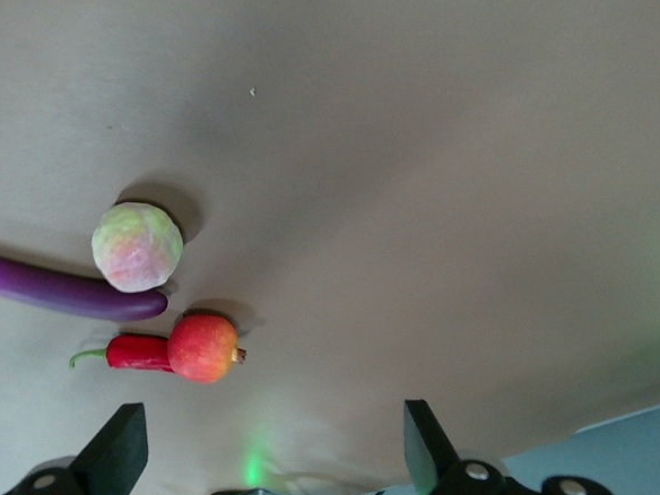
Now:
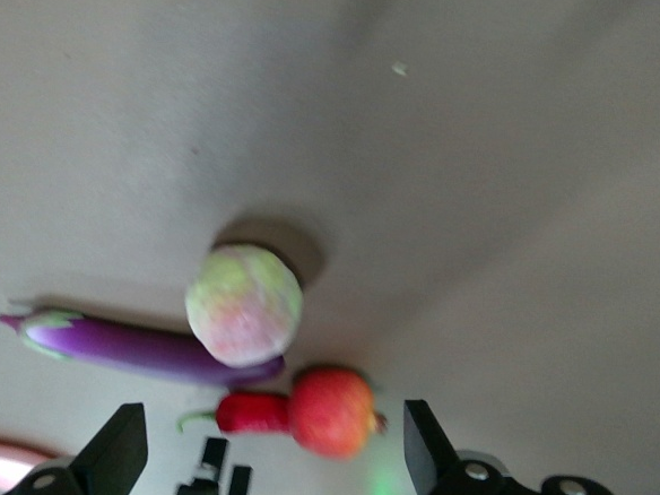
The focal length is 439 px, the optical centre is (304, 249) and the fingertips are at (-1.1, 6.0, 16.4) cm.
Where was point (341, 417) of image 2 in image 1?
[210, 347]
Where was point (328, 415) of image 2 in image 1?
[199, 345]
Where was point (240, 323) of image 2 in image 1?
[133, 255]
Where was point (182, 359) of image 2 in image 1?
[82, 293]
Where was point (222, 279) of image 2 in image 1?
[122, 222]
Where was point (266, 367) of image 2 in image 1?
[152, 305]
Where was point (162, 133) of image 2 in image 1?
[85, 110]
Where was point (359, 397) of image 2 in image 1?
[226, 333]
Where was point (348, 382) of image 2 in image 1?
[218, 323]
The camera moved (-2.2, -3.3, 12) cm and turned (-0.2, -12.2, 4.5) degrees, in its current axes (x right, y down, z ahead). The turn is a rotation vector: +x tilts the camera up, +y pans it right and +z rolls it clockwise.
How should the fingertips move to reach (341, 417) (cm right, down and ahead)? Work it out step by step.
Same point in image 1: (210, 347)
Lens distortion: small
With the camera's turn undone = (210, 347) rotated by (0.2, 12.2, -4.5) degrees = (313, 347)
Shift in y = 347 − 417 = -70 px
Pixels from centre = 347 − 249 = 98 px
Depth = (focal length × move down − pixels from centre × move ahead) ÷ shift = (439 × (-3.3) − 98 × 12) ÷ (-70) = (-1448.7 − 1176) ÷ (-70) = -2624.7 ÷ (-70) = 37.5 cm
Right of the camera = (x − centre x) × depth ÷ focal length = (341 − 304) × 37.5 ÷ 439 = 3.2 cm
Down from the camera = (y − centre y) × depth ÷ focal length = (417 − 249) × 37.5 ÷ 439 = 14.4 cm
Offset = (right, down, depth) − fingertips = (3.2, 14.4, 37.5) − (-1.1, 6.0, 16.4) = (4.3, 8.4, 21.1) cm
Between the fingers? no
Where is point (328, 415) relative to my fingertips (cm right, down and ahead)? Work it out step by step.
Same point in image 1: (199, 345)
Lens distortion: small
With the camera's turn undone = (199, 345) rotated by (0.2, 12.2, -4.5) degrees = (302, 345)
Shift in y = 345 − 415 = -70 px
Pixels from centre = 345 − 249 = 96 px
Depth = (focal length × move down − pixels from centre × move ahead) ÷ shift = (439 × (-3.3) − 96 × 12) ÷ (-70) = (-1448.7 − 1152) ÷ (-70) = -2600.7 ÷ (-70) = 37.2 cm
Right of the camera = (x − centre x) × depth ÷ focal length = (328 − 304) × 37.2 ÷ 439 = 2.0 cm
Down from the camera = (y − centre y) × depth ÷ focal length = (415 − 249) × 37.2 ÷ 439 = 14.1 cm
Offset = (right, down, depth) − fingertips = (2.0, 14.1, 37.2) − (-1.1, 6.0, 16.4) = (3.1, 8.1, 20.8) cm
Between the fingers? no
